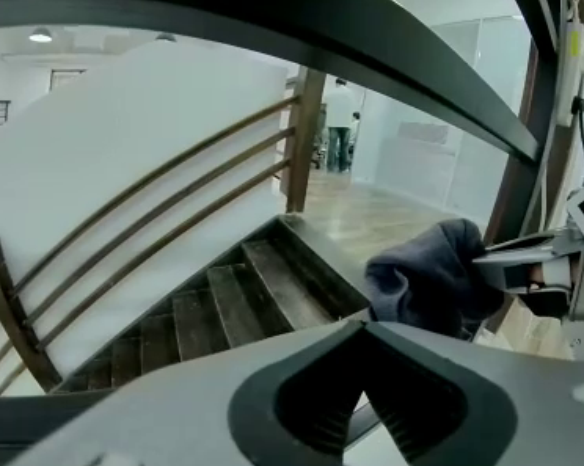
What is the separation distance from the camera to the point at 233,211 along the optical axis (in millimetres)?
1542

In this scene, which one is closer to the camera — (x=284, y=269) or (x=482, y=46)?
(x=284, y=269)

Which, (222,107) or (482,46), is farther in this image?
(482,46)

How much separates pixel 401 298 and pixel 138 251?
5.258 ft

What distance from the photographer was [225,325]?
1.102 m

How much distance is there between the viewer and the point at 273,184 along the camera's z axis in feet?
5.320

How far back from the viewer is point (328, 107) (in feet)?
11.938

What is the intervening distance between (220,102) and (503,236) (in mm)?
1459

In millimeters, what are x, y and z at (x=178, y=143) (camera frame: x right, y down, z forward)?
(-651, -476, 1283)

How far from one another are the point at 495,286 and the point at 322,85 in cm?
153.9

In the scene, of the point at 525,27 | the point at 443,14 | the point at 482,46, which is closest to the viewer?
the point at 525,27

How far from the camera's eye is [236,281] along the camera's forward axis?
1429 mm

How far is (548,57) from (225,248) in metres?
1.685

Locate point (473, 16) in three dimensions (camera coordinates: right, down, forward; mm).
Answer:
(1878, -2477, 1515)

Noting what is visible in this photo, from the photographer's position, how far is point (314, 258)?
1.200 metres

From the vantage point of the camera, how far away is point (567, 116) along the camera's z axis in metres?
0.207

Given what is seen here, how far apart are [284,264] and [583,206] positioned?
4.341 feet

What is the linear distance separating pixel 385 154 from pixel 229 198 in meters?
2.482

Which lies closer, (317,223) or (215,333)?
(215,333)

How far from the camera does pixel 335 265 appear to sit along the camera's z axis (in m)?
1.064

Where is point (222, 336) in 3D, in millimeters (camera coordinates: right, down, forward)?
(-371, 527, 1226)

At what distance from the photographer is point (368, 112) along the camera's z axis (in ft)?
9.392

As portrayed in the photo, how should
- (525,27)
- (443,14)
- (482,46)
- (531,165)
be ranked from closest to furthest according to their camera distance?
(531,165), (525,27), (482,46), (443,14)
